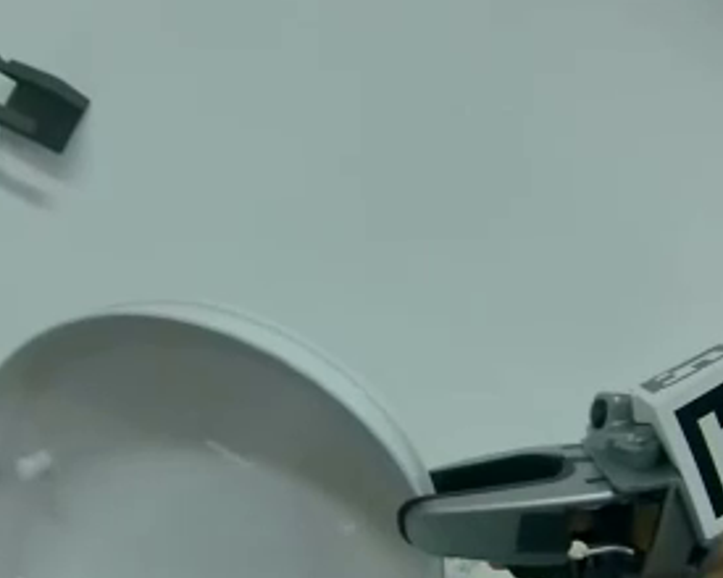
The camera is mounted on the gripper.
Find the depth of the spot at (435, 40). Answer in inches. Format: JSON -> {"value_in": 24.7}
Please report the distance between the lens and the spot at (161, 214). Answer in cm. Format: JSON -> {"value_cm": 59.4}
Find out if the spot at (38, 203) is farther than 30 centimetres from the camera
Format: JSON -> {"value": true}
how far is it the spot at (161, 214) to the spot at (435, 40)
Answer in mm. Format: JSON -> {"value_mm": 502}
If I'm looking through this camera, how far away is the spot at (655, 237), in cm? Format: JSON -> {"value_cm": 65.3}
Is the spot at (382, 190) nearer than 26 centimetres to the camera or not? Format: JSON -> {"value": false}
